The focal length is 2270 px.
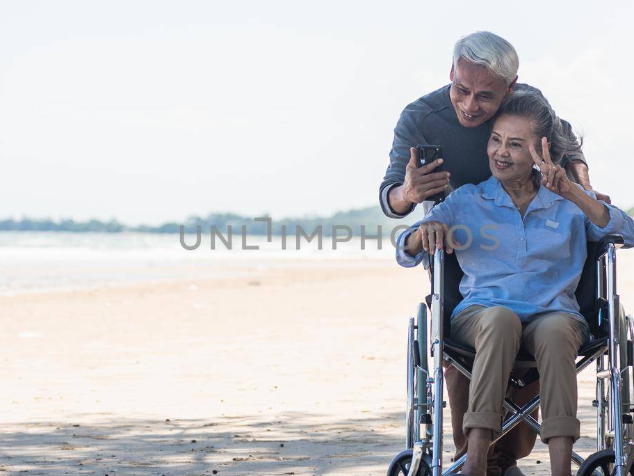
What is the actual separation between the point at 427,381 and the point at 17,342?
47.1ft

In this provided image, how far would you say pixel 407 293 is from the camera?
1469 inches

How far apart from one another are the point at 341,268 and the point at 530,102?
179 feet

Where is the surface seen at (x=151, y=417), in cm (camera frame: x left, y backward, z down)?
(90, -1232, 97)

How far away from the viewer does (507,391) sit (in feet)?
25.8

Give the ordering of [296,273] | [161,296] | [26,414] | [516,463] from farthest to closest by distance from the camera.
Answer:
[296,273], [161,296], [26,414], [516,463]

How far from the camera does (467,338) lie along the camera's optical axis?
727 cm

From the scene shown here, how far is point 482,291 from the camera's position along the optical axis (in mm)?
7468

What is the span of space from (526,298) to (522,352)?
0.19 m

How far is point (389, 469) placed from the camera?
7.18 metres

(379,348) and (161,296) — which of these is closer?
(379,348)

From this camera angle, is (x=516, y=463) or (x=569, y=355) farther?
(x=516, y=463)

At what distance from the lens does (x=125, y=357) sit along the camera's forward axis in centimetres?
1883

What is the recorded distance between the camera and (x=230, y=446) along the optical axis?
1038 cm

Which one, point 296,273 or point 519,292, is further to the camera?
point 296,273

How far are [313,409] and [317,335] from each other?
9453 mm

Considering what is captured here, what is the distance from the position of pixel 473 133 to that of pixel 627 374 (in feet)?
3.91

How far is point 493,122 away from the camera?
771 centimetres

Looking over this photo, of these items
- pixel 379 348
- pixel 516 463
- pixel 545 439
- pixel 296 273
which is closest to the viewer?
pixel 545 439

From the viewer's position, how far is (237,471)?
9138mm

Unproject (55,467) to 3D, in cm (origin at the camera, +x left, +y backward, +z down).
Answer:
(107, -932, 94)

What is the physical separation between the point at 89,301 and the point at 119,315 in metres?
5.43

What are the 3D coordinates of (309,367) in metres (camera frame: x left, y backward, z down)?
(0.06, -16.96, 0.97)
